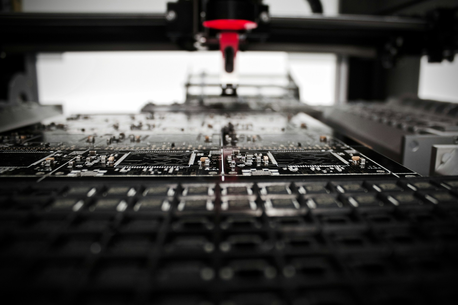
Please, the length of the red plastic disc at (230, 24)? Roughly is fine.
0.03 metres

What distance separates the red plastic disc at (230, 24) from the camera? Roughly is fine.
0.20 metres

